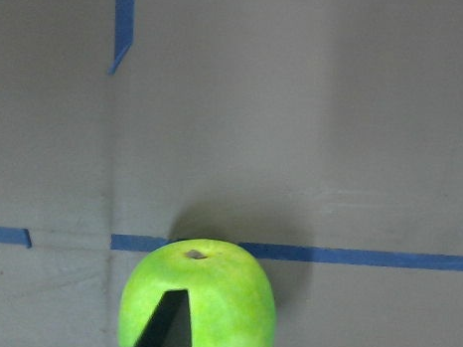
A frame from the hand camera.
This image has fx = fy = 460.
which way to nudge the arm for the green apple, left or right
left
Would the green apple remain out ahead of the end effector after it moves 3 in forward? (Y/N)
N
